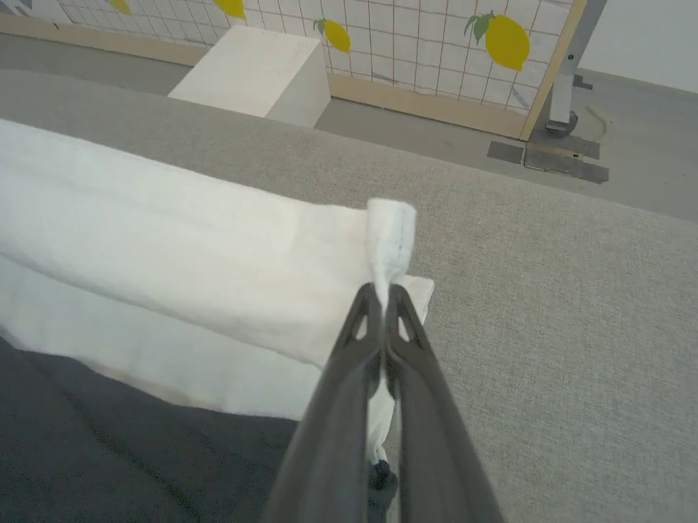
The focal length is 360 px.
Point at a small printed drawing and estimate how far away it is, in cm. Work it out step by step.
Position in the image: (506, 37)
Edges: (467, 23), (529, 53)
Size in pixels = √((529 − 467)² + (53 − 23)²) = 69 px
Real size ≈ 12.3 cm
Distance from the camera = focal length × real size / size in pixels = 360 × 12.3 / 69 = 64.2 cm
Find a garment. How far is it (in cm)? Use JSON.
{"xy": [41, 444], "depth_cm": 17.6}
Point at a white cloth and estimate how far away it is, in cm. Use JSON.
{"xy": [170, 274], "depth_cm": 12.9}
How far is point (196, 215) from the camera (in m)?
0.131
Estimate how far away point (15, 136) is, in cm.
15.6
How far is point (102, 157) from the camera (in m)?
0.147
